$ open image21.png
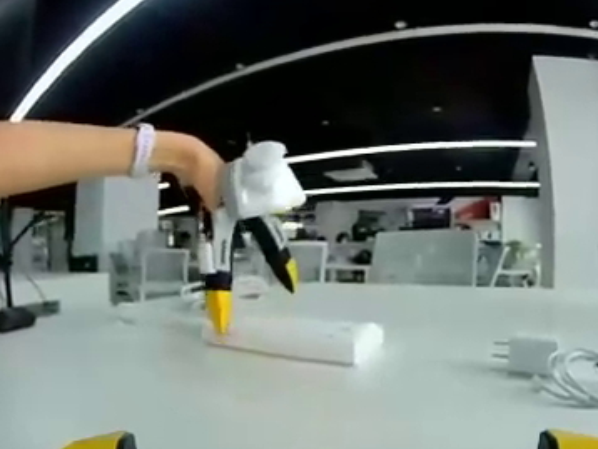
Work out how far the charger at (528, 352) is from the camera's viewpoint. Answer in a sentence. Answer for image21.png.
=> The range from the camera to the charger at (528, 352) is 251 mm.
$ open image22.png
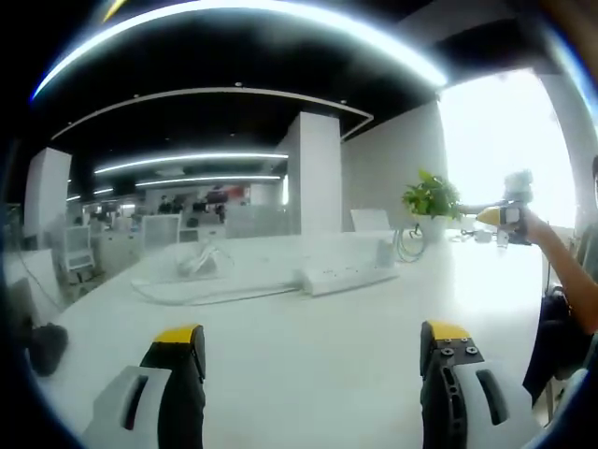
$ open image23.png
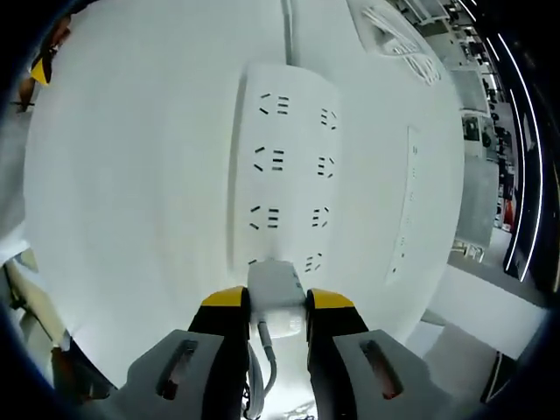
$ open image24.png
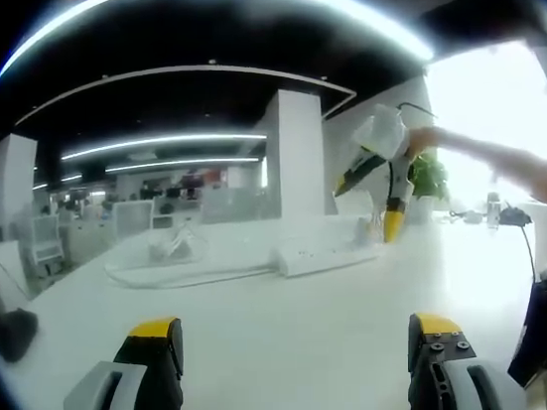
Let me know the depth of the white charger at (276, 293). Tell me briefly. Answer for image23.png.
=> The depth of the white charger at (276, 293) is 101 mm.
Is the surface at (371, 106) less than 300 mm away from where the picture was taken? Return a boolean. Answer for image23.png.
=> true
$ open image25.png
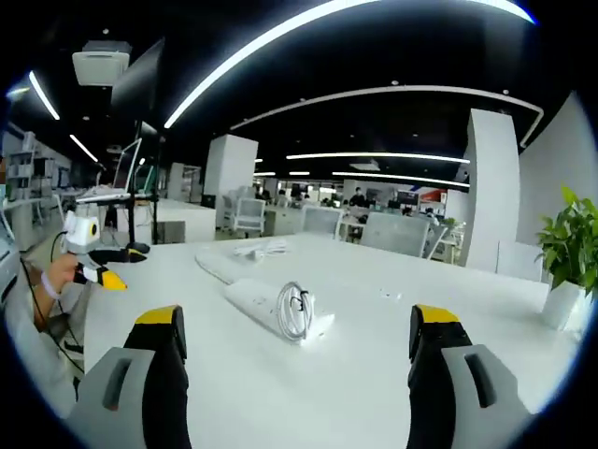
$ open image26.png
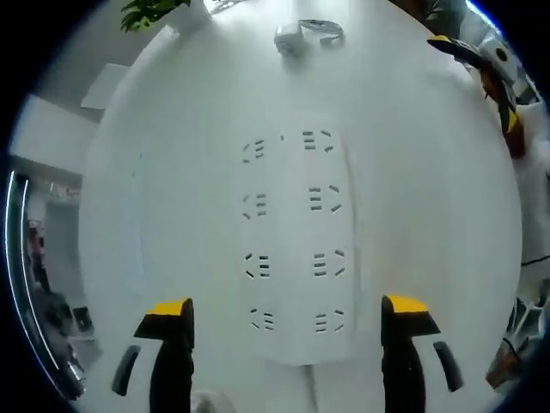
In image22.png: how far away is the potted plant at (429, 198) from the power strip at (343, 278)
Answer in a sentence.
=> The Euclidean distance from the power strip at (343, 278) to the potted plant at (429, 198) measures 807 mm.
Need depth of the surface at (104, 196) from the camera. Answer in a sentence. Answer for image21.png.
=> The camera is separated from the surface at (104, 196) by 4434 mm.
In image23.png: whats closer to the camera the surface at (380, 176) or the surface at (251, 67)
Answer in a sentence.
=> Comparing how far the surface at (380, 176) and the surface at (251, 67) are from the camera, the nearer is the surface at (251, 67).
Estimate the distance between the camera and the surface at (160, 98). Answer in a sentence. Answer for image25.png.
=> Along the camera's viewing axis, the surface at (160, 98) is 2583 mm out.
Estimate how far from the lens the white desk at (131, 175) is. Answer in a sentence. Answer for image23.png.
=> The white desk at (131, 175) has a depth from the camera of 119 mm.
